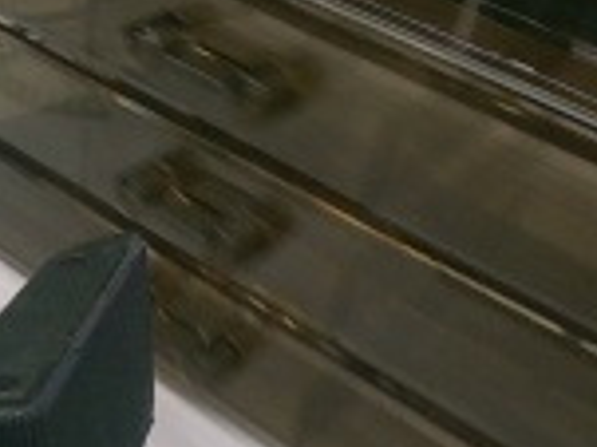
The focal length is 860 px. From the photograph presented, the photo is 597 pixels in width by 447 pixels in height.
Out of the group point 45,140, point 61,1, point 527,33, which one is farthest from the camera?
point 527,33

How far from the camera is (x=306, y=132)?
161 millimetres

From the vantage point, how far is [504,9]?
0.26m

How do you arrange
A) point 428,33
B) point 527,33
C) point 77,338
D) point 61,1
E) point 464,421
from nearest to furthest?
point 77,338, point 428,33, point 464,421, point 61,1, point 527,33

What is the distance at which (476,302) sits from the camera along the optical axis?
0.505 ft

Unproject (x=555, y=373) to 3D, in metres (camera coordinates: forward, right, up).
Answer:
(0.150, 0.045, -0.027)

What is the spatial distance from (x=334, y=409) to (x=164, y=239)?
0.05 m

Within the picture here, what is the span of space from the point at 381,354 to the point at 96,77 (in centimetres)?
8.5

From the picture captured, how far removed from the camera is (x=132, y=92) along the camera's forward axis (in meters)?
0.18

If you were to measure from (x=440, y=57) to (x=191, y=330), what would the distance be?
9.4 cm

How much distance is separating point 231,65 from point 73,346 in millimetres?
99

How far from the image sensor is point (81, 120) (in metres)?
0.20

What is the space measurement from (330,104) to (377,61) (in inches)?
0.54

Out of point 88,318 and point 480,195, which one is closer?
point 88,318

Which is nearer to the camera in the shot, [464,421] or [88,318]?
[88,318]

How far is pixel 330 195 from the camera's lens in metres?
0.16

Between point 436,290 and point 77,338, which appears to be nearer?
point 77,338

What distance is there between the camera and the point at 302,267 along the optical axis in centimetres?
17.5

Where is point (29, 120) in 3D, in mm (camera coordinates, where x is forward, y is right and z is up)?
(208, -64, 25)

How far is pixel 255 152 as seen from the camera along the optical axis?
0.17 m

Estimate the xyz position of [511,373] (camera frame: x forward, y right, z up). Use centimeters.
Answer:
(15.5, 3.9, -2.7)

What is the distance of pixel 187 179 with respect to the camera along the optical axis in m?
0.18

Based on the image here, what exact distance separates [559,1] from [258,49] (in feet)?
0.41
